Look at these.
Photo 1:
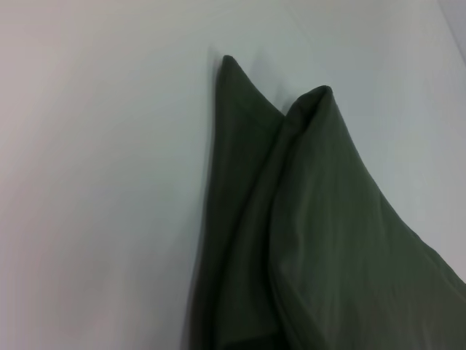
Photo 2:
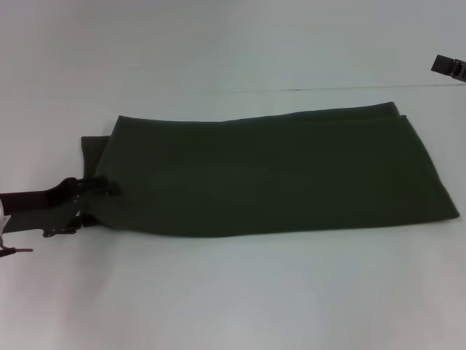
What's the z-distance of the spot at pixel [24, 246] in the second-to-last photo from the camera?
145 mm.

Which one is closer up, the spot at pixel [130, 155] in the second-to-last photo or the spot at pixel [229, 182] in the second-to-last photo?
The spot at pixel [130, 155] in the second-to-last photo.

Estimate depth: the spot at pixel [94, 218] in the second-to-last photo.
168 mm.

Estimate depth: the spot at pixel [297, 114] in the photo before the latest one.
289 mm.

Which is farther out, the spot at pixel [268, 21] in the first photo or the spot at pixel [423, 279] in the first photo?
The spot at pixel [423, 279] in the first photo.

